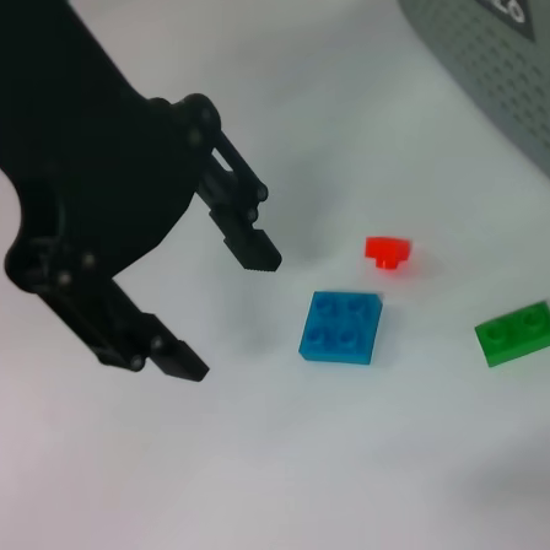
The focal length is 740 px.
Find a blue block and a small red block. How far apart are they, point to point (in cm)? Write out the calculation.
Blue block: pixel (340, 328), depth ≈ 32.4 cm
Small red block: pixel (387, 249), depth ≈ 33.6 cm
Gap across the image ≈ 4.0 cm
Depth gap = 33.6 - 32.4 = 1.2 cm
Straight-line distance = √(gap across the image² + depth gap²) = √(4.0² + 1.2²) = 4.2 cm
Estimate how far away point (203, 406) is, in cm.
33.8
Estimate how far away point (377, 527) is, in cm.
28.5
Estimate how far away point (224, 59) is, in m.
0.465
